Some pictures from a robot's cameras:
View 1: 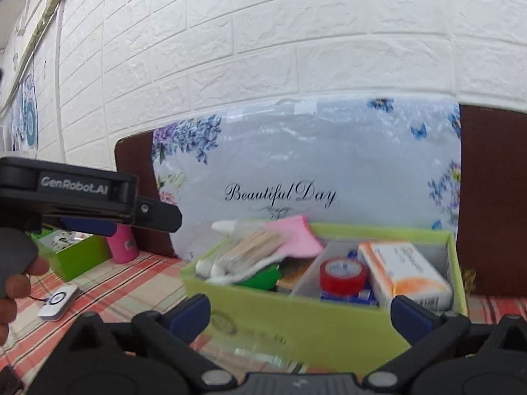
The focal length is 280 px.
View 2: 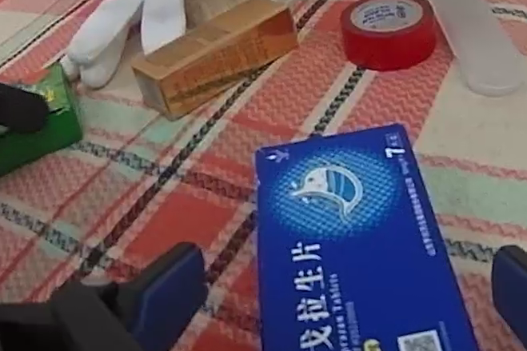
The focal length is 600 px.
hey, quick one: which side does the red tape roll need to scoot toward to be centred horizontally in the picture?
left
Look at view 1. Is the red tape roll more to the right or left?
right
